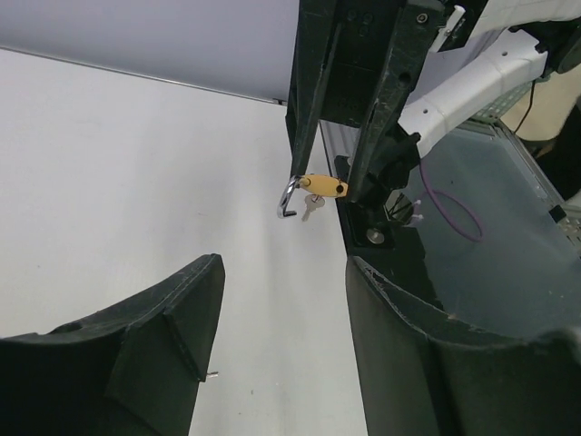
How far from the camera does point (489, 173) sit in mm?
797

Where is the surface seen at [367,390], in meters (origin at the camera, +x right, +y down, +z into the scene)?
(0.021, 0.050, 0.104)

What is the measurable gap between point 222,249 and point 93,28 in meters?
0.487

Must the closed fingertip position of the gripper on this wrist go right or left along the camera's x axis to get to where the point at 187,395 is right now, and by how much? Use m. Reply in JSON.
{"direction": "left", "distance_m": 0.027}

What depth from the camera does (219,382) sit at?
14.54 inches

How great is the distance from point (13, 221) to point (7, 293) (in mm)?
94

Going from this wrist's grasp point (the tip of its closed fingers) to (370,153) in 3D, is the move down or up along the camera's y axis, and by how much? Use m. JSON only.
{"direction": "up", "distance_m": 0.058}

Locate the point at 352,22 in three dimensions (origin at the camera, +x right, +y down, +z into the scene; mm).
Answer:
(36, -125, 221)

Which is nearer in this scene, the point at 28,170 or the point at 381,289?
the point at 381,289

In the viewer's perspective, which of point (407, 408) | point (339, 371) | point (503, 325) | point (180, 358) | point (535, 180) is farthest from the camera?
point (535, 180)

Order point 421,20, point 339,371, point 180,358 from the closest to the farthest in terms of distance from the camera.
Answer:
point 180,358 < point 421,20 < point 339,371

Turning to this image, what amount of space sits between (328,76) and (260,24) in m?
0.499

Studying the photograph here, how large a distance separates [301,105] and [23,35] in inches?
26.71

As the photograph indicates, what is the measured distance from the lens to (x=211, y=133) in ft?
1.968

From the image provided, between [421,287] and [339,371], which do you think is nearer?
[339,371]

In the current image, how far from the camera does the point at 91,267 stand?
0.401 m

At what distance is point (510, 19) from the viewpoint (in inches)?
14.00

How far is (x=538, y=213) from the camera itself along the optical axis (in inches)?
29.82

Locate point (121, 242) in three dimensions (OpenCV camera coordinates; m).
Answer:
(-0.211, 0.025, 0.431)

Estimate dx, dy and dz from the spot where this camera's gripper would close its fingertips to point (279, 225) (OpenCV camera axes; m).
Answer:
(-0.018, -0.010, 0.373)

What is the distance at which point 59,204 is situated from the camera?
1.433 feet

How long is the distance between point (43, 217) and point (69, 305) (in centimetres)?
12.4

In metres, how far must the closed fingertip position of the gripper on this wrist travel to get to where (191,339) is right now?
0.054

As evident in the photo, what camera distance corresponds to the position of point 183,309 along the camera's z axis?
0.325 ft

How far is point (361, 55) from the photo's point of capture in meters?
0.236

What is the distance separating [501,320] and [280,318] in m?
0.352
